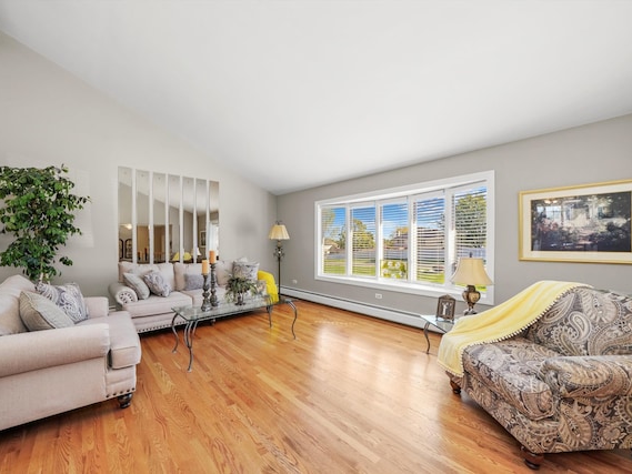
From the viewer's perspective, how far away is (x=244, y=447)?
154 centimetres

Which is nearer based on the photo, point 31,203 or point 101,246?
point 31,203

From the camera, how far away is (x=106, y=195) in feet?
13.4

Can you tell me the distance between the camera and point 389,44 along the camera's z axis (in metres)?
2.21

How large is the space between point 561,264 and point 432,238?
4.65 feet

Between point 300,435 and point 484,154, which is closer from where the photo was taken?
point 300,435

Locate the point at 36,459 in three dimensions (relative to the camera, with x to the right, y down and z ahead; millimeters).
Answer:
(-1569, 1244, 1441)

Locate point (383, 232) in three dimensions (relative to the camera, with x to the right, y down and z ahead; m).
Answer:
(1.16, -0.08, 4.49)

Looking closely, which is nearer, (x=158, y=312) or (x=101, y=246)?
(x=158, y=312)

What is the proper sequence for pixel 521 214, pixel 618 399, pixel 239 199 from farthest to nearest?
pixel 239 199, pixel 521 214, pixel 618 399

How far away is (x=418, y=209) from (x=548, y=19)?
2.44 m

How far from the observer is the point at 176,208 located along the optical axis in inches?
187

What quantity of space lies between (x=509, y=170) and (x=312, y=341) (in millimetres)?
3006

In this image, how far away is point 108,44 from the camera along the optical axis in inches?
124

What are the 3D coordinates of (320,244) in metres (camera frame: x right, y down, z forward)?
(0.08, 0.16, 5.33)

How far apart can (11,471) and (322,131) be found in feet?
12.6

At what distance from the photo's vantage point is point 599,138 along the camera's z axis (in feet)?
8.00

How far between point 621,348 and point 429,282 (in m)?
2.24

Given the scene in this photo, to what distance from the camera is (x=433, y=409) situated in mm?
1918

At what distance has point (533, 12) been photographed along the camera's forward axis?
176 cm

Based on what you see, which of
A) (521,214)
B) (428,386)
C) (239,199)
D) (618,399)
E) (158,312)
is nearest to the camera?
(618,399)

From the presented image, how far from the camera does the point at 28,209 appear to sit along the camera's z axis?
2994mm

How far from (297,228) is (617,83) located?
4.74 m
